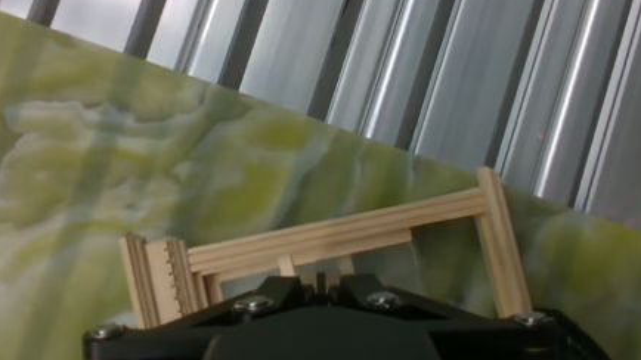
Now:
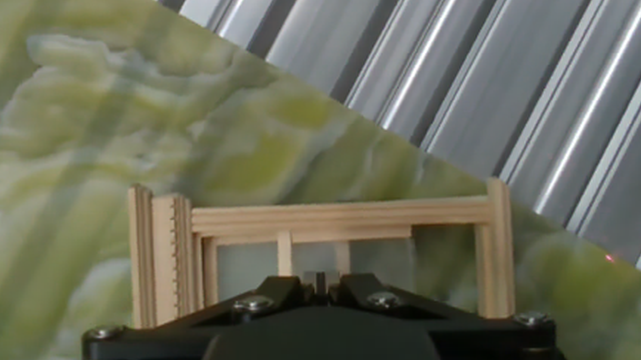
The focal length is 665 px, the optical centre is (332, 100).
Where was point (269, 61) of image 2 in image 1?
[242, 91]
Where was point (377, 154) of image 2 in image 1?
[364, 164]
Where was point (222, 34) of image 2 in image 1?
[191, 73]
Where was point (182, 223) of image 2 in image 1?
[179, 265]
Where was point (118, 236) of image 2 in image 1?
[121, 289]
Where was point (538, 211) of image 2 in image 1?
[539, 195]
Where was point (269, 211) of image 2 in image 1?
[265, 238]
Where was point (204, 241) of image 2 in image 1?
[206, 279]
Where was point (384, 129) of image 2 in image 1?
[367, 138]
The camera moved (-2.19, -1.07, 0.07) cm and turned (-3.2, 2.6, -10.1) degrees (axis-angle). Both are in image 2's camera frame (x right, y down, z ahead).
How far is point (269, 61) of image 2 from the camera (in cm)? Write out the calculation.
Same point in image 1: (242, 91)
Lens distortion: small
Corrected for the turn = (242, 91) rotated by (3.2, -2.6, 10.1) degrees = (217, 35)
Disparity in x = 217 − 269 = -52 px
Pixels from centre = 217 − 332 = -115 px
Depth = (focal length × move right − pixels from centre × move ahead) ÷ disparity = (665 × (-2.19) − (-115) × 0.07) ÷ (-52) = (-1456.35 − (-8.05)) ÷ (-52) = -1448.3 ÷ (-52) = 27.9 cm
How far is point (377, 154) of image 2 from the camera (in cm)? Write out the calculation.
Same point in image 1: (364, 164)
Lens distortion: small
Corrected for the turn = (364, 164) rotated by (3.2, -2.6, 10.1) degrees = (325, 129)
Disparity in x = 325 − 377 = -52 px
Pixels from centre = 325 − 332 = -7 px
Depth = (focal length × move right − pixels from centre × move ahead) ÷ disparity = (665 × (-2.19) − (-7) × 0.07) ÷ (-52) = (-1456.35 − (-0.49)) ÷ (-52) = -1455.86 ÷ (-52) = 28.0 cm
